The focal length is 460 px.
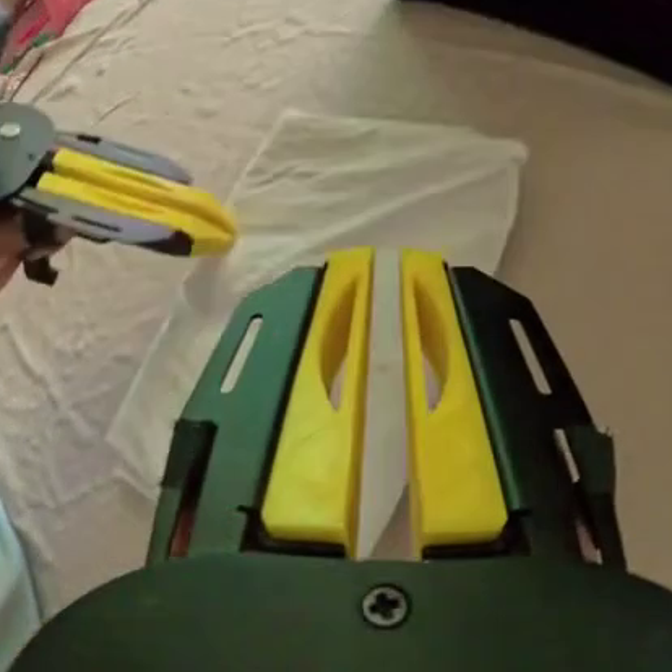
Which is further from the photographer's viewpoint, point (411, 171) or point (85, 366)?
point (85, 366)

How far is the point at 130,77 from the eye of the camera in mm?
448

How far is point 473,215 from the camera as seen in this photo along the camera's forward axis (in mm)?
236

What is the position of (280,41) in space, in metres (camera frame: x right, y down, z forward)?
(-0.056, -0.261, 0.354)

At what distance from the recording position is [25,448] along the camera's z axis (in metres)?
0.343

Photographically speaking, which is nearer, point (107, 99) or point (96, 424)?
point (96, 424)

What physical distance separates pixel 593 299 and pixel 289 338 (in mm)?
174

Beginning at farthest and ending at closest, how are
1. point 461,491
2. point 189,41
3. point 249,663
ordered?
point 189,41
point 461,491
point 249,663

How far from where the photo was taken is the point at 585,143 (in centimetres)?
22.0

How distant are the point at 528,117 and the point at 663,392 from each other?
0.574 feet

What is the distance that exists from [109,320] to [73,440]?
96 millimetres

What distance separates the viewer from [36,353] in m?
0.368

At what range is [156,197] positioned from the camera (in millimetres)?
215

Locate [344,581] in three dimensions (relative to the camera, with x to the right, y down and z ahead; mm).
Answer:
(1, 31, 53)

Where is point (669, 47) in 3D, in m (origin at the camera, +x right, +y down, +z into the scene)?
(0.198, -0.165, 0.188)

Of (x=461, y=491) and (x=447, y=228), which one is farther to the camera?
(x=447, y=228)

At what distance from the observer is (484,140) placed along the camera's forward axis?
244 mm

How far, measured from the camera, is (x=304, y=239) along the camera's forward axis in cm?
27.7

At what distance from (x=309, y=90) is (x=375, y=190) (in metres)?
0.121

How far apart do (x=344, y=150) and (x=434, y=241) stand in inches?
3.73

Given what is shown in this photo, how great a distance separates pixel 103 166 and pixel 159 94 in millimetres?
258

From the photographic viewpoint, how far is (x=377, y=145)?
274mm

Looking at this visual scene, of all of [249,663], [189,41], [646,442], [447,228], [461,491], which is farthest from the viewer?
[189,41]
